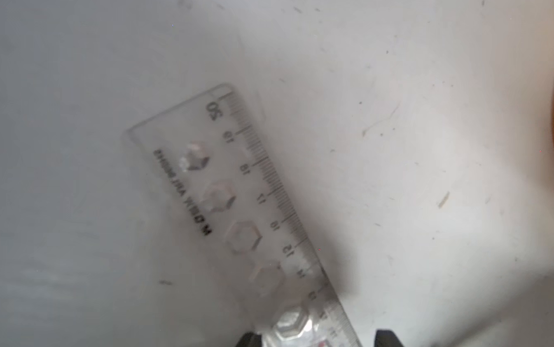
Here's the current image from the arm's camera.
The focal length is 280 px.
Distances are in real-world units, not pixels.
Query: Distance from pixel (498,83) to pixel (166,253)? Roughly is fine. Don't use digits.
Result: One hundred thirty-four millimetres
Query: Tell me how far into the scene pixel (428,241) sits, measured from the camera. Roughly is fine. Don't use digits.
Result: One hundred six millimetres
Query: How far away does pixel (166,253) sit from the point where this was shot? Roughly is fine. Don't use digits.
Result: Eighty-two millimetres
Query: Could you figure out which of pixel (109,317) and pixel (498,83) is farther away?
Result: Pixel (498,83)
Query: How far off is pixel (328,282) from whoever took this picture? Roughly is fine. Don't use digits.
Result: Ninety-seven millimetres
Query: Distance between pixel (109,317) and pixel (149,157) please
Roughly is fine. Don't use digits.
Result: Forty-two millimetres
